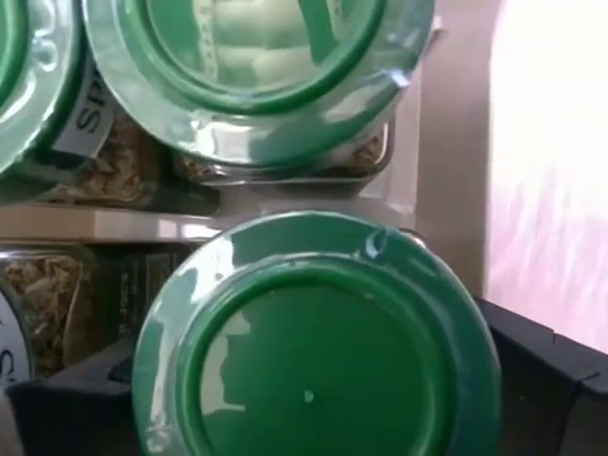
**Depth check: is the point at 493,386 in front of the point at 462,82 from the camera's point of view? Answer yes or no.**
Yes

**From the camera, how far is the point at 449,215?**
15.4 cm

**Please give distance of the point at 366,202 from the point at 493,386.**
10.1 cm

